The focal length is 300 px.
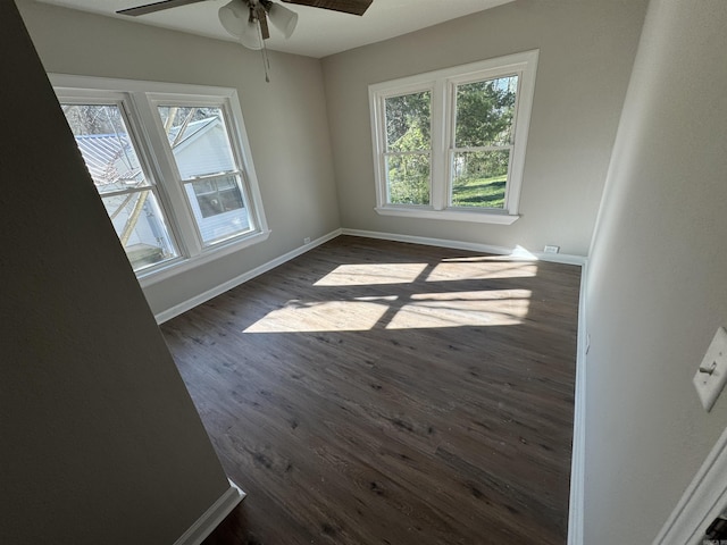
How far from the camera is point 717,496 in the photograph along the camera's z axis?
0.39 m

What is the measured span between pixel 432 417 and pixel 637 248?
50.0 inches

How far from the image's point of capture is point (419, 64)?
3.37 m

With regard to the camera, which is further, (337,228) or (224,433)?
(337,228)

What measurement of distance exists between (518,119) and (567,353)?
7.81 ft

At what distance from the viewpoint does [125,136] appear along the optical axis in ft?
8.53

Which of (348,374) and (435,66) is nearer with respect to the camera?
(348,374)

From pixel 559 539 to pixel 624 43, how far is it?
3.48 meters

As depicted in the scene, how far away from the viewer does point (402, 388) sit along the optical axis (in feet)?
6.28

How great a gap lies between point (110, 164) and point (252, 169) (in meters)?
1.31

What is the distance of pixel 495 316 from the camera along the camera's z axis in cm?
255

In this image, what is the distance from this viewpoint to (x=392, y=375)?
6.66ft

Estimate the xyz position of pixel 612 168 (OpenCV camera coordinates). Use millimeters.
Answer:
(2035, -848, 2420)

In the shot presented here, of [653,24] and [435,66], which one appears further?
[435,66]

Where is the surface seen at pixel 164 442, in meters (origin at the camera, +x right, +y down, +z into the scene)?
(-0.74, 0.63, 1.10)

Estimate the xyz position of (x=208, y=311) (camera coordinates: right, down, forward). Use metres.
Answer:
(-1.61, 0.41, 3.08)

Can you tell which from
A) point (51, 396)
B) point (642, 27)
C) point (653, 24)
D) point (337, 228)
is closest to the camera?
point (51, 396)

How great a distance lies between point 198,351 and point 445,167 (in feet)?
10.9

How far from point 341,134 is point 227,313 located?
9.77 ft

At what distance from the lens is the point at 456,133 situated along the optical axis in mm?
3518

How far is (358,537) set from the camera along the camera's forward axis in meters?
1.22

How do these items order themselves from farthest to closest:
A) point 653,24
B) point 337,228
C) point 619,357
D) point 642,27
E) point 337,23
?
point 337,228
point 337,23
point 642,27
point 653,24
point 619,357

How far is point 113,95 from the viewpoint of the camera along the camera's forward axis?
2.45 metres
